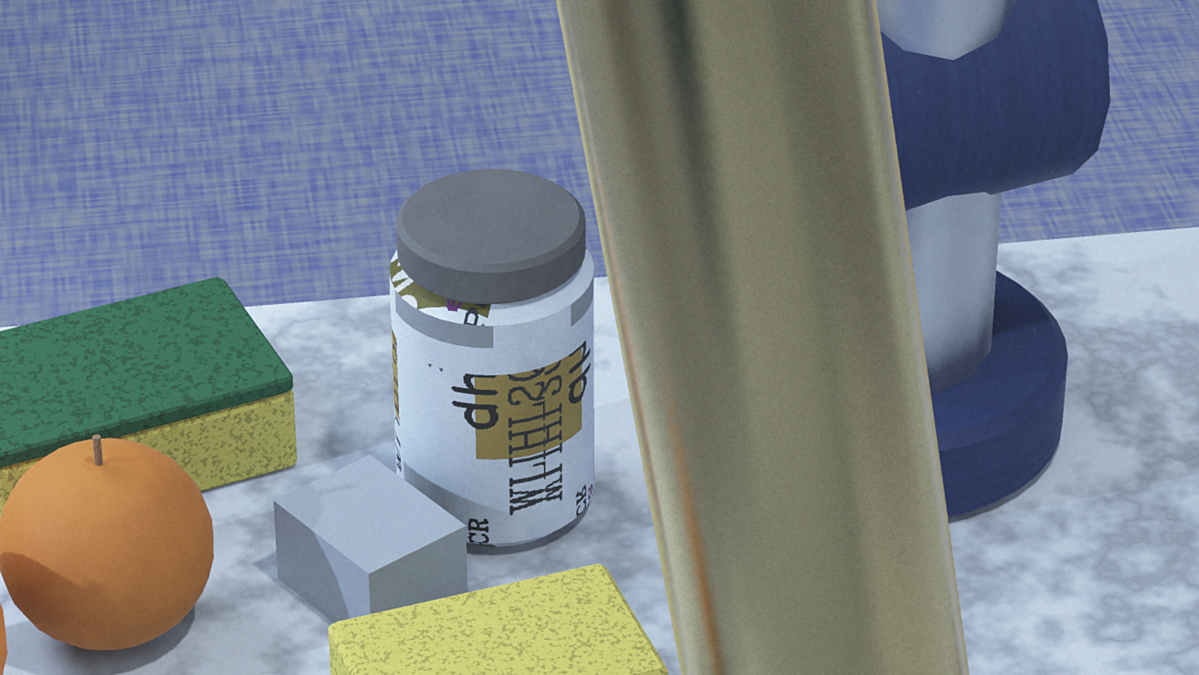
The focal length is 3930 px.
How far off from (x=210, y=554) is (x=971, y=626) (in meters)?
0.241

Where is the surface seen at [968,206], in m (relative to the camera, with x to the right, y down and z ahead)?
(0.118, -0.042, 1.254)

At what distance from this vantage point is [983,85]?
121.7 cm

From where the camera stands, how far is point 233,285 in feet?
8.581

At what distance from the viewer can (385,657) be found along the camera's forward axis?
1.167 meters

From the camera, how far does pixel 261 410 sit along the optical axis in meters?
1.293

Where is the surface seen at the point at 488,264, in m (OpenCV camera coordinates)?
(-0.034, -0.023, 1.213)

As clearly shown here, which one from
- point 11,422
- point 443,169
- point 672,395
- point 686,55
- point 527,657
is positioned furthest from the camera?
point 443,169

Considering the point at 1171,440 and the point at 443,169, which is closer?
the point at 1171,440

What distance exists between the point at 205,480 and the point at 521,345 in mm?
135

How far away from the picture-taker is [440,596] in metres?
1.242

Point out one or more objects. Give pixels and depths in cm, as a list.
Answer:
- jar (495,353): 122.7 cm

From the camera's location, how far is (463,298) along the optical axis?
122.0 cm

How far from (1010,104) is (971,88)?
0.015 m

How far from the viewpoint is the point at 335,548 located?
1.225 m

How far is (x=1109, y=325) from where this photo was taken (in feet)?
4.538

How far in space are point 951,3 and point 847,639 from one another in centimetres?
43.5

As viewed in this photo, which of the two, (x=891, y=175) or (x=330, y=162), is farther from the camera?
(x=330, y=162)
